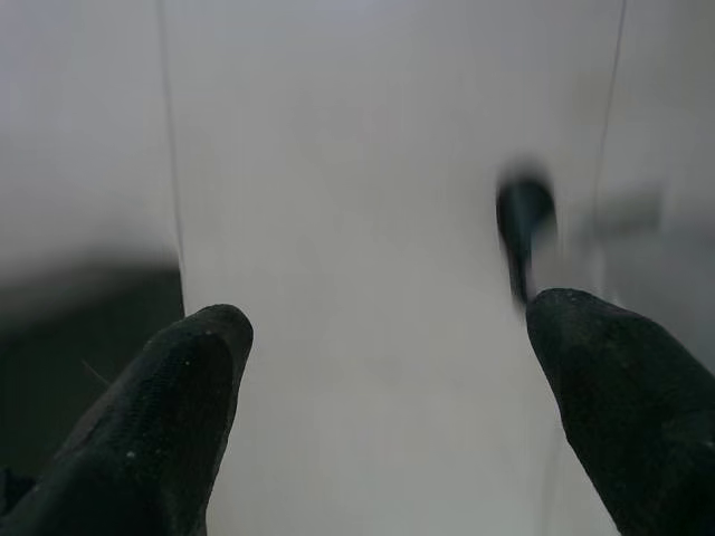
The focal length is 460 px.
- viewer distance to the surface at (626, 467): 2.7 in
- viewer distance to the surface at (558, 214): 22.3 in
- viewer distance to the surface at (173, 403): 2.6 in
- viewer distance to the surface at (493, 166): 22.3 in
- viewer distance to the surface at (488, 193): 22.5 in
